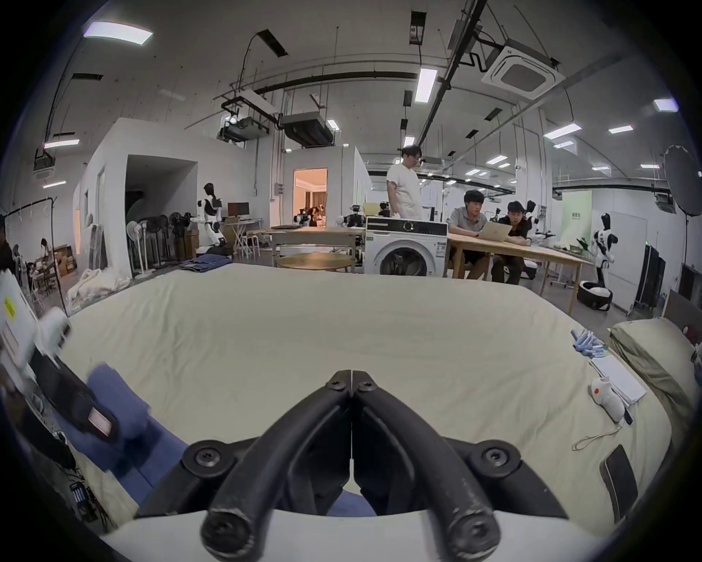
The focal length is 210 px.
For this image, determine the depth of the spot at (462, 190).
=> 7.357 m.
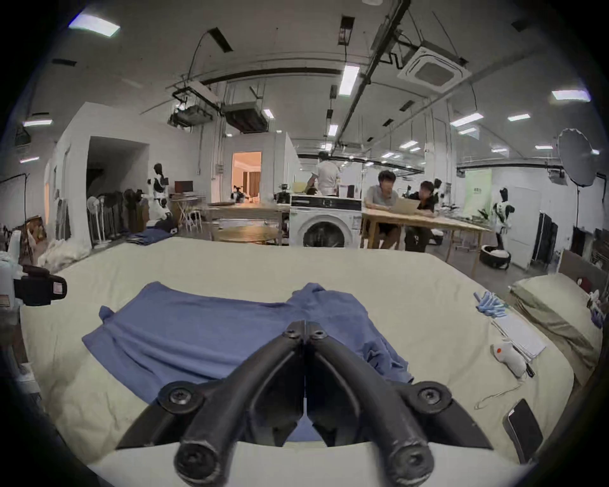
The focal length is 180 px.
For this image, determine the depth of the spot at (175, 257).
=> 0.683 m.
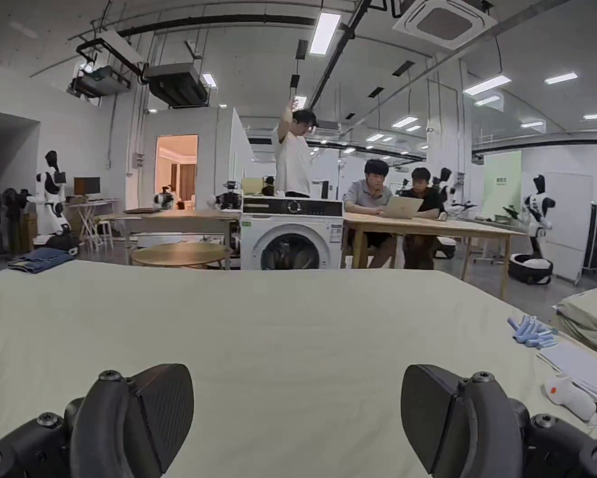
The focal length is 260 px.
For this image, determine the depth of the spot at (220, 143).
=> 5.894 m.
